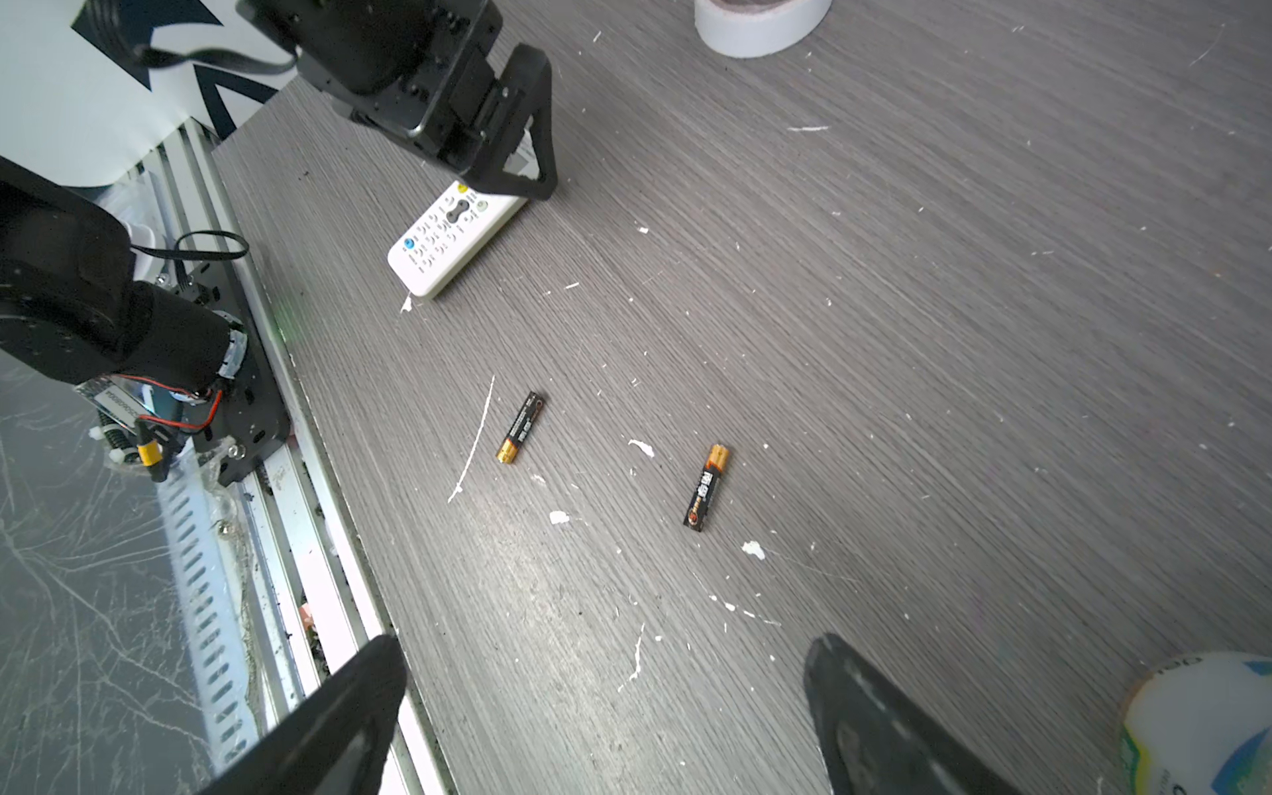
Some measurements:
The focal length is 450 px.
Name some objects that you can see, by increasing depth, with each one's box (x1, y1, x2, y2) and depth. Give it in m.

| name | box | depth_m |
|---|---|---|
| black and orange battery | [683, 445, 730, 532] | 0.230 |
| black and orange battery | [496, 391, 545, 464] | 0.271 |

